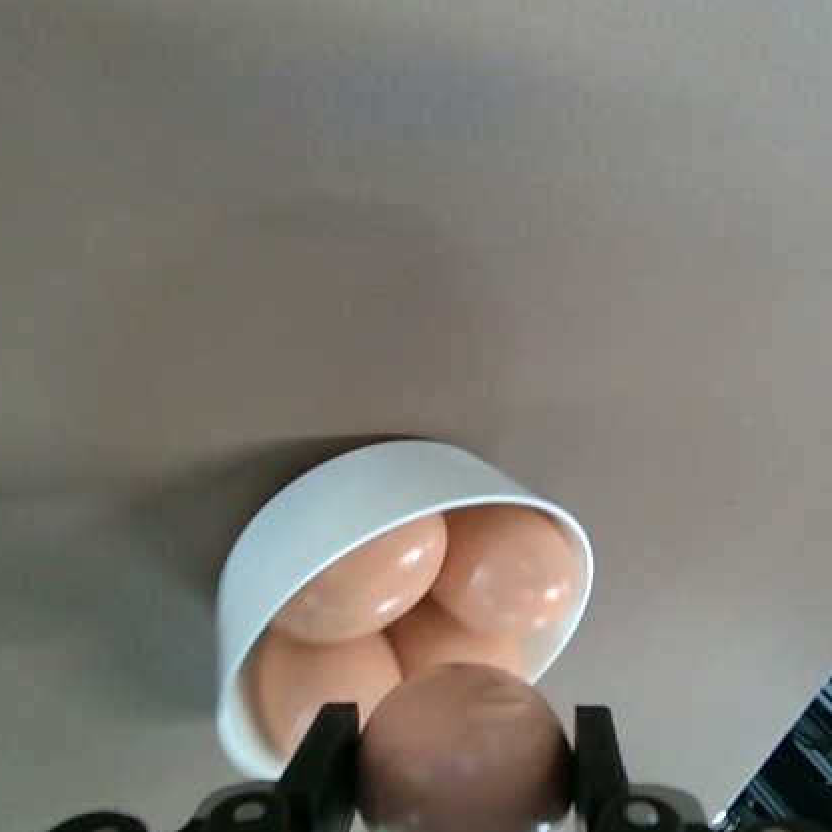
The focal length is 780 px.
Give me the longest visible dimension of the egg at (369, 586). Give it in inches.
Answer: Estimated 1.9 inches.
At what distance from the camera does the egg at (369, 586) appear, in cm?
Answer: 20.2 centimetres or so.
